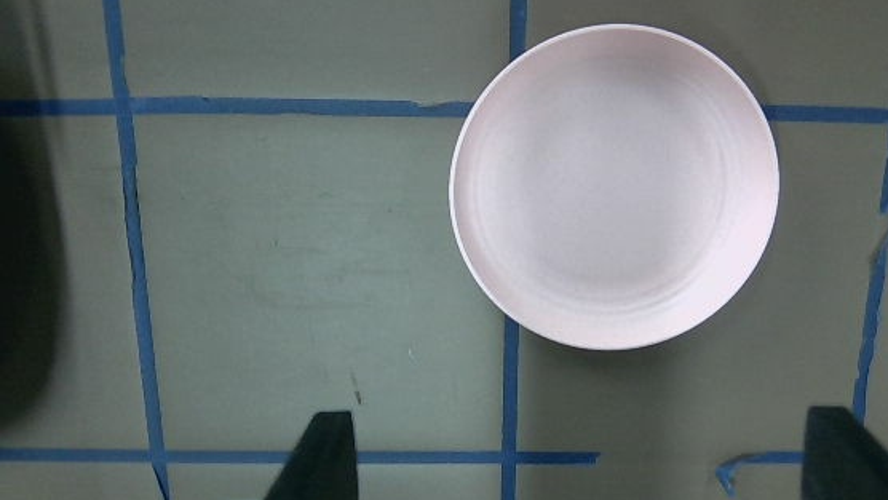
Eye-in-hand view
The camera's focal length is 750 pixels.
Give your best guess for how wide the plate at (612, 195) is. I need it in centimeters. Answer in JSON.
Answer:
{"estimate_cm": 19.6}
